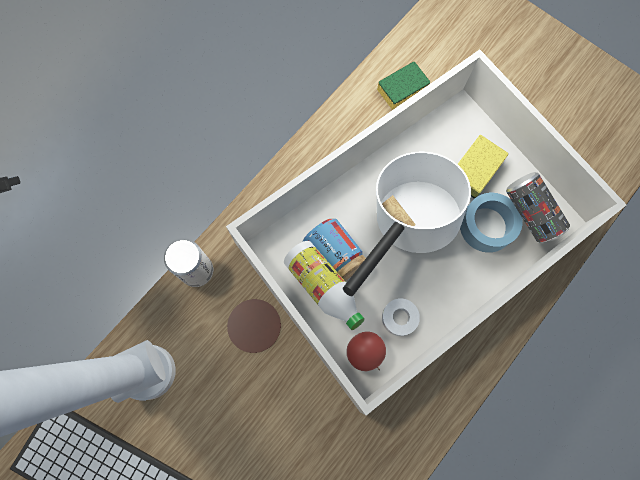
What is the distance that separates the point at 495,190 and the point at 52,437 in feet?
3.146

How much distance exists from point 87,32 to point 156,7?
268 millimetres

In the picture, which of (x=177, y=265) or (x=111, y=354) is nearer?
(x=177, y=265)

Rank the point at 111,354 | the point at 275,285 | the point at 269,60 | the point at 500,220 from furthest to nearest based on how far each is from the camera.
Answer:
the point at 269,60 → the point at 500,220 → the point at 111,354 → the point at 275,285

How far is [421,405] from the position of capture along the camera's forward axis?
998 mm

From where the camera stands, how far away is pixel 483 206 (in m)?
1.082

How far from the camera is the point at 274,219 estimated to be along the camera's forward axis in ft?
3.495

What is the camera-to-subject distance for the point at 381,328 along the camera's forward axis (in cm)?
103.1

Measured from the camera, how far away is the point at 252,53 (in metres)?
1.978

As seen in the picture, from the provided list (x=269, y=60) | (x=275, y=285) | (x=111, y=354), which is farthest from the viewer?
(x=269, y=60)

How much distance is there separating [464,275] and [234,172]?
3.373ft

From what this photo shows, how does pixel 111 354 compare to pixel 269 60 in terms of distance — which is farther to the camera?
pixel 269 60

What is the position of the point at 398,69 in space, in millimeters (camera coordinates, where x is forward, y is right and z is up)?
(1180, 171, 372)

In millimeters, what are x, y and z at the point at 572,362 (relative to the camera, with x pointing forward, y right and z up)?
(1701, 793, -385)

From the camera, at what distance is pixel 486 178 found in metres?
1.073

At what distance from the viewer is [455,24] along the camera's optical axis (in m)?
1.211

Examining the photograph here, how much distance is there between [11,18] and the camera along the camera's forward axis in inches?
78.98

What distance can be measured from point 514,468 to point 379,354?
94.8cm

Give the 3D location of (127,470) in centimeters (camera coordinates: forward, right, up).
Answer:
(94.8, -33.7, -40.4)

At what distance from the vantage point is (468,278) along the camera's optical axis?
1058 mm

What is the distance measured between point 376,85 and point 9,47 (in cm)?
153.5

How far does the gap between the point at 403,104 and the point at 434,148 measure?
5.80 inches
